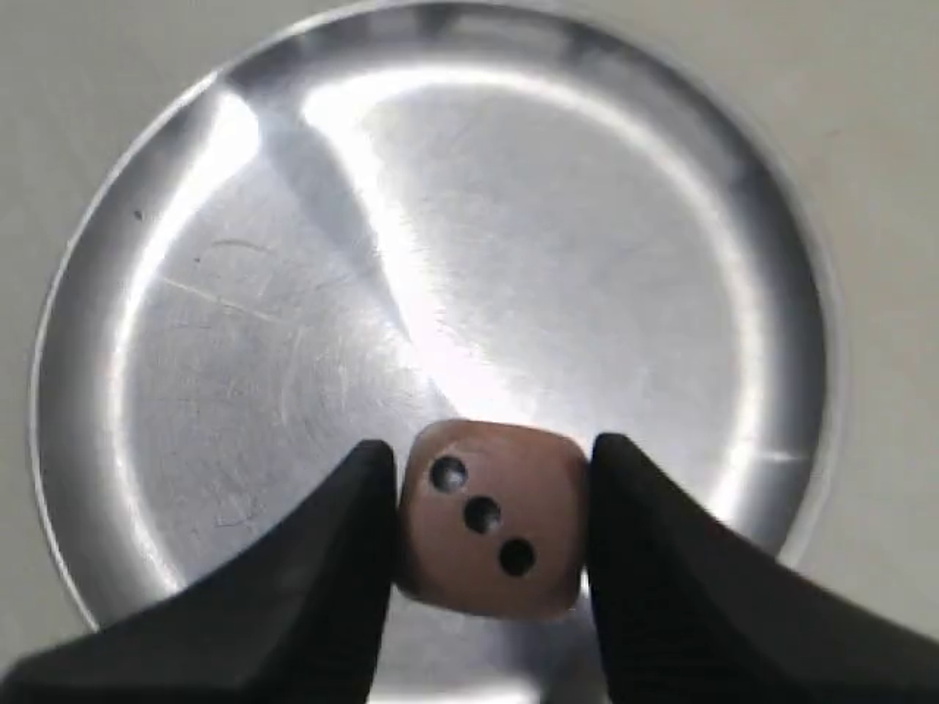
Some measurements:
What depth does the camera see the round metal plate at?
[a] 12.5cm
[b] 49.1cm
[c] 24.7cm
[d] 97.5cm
c
